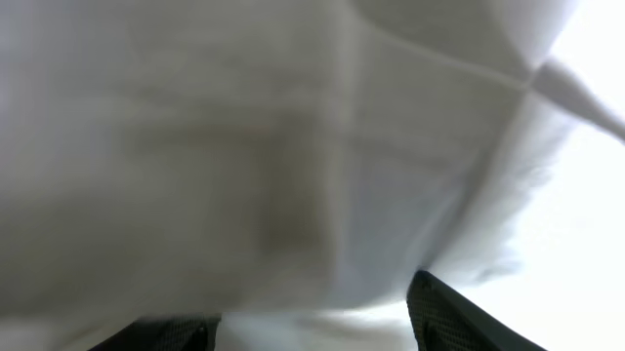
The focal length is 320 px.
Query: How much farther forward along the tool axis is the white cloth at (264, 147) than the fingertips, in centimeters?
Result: About 0.9 centimeters.
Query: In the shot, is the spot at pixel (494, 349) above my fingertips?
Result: No.
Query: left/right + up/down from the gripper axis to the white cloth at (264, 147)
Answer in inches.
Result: Left: 0.5 inches, up: 1.6 inches.
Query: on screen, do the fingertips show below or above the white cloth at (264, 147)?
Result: Below.
